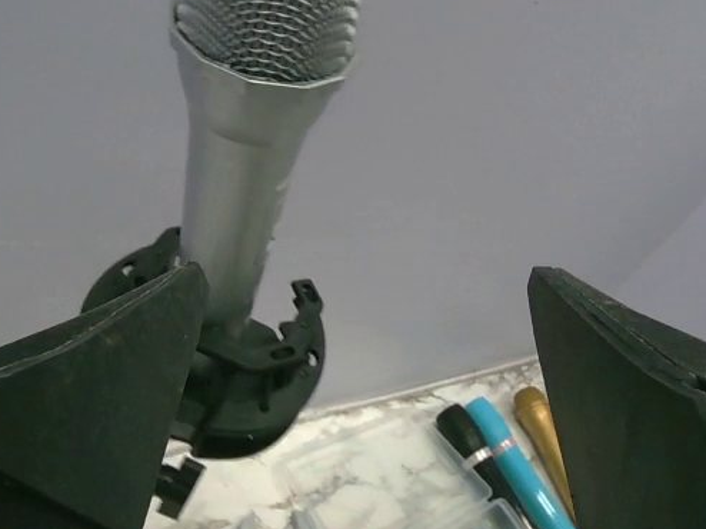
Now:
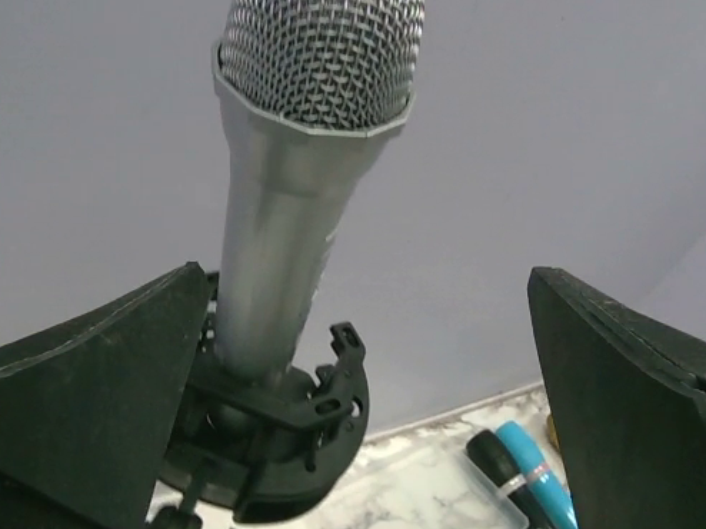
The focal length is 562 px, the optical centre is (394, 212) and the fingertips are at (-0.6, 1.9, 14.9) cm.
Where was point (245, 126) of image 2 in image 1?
[198, 77]
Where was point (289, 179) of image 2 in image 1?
[241, 128]
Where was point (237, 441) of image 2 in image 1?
[199, 383]
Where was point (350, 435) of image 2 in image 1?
[304, 381]
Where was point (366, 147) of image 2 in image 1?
[307, 100]
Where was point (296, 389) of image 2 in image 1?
[257, 340]
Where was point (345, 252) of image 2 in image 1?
[311, 216]
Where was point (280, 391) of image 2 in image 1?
[241, 340]
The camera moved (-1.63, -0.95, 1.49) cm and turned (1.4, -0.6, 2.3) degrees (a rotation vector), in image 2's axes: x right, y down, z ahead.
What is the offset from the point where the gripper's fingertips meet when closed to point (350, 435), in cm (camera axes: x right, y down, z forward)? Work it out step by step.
Same point in image 1: (304, 381)
Lens distortion: small
With the camera's turn undone = (304, 381) rotated by (-1.4, 0.6, -2.3) degrees = (317, 399)
Disparity in y = 399 - 435 = -36 px
Pixels from centre = 399 - 212 = 187 px
Depth = (focal length * move down - pixels from centre * move ahead) / disparity = (562 * (-0.95) - 187 * 1.49) / (-36) = (-533.9 - 278.63) / (-36) = -812.53 / (-36) = 22.6 cm
Right of the camera = (x - centre x) * depth / focal length = (350 - 394) * 22.6 / 562 = -1.8 cm
Down from the camera = (y - centre y) * depth / focal length = (435 - 212) * 22.6 / 562 = 9.0 cm
Offset = (right, down, depth) - fingertips = (-1.8, 9.0, 22.6) - (-0.6, 1.9, 14.9) = (-1.2, 7.1, 7.7) cm
Between the fingers? no
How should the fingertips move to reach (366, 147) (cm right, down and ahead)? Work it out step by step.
Same point in image 1: (307, 100)
Lens distortion: small
With the camera's turn undone = (307, 100) rotated by (-1.4, 0.6, -2.3) degrees = (309, 118)
Disparity in x = 309 - 366 = -57 px
Pixels from centre = 309 - 394 = -85 px
Depth = (focal length * move right - pixels from centre * move ahead) / disparity = (562 * (-1.63) - (-85) * 1.49) / (-57) = (-916.06 - (-126.65)) / (-57) = -789.41 / (-57) = 13.8 cm
Right of the camera = (x - centre x) * depth / focal length = (366 - 394) * 13.8 / 562 = -0.7 cm
Down from the camera = (y - centre y) * depth / focal length = (147 - 212) * 13.8 / 562 = -1.6 cm
Offset = (right, down, depth) - fingertips = (-0.7, -1.6, 13.8) - (-0.6, 1.9, 14.9) = (-0.1, -3.5, -1.1) cm
Between the fingers? no
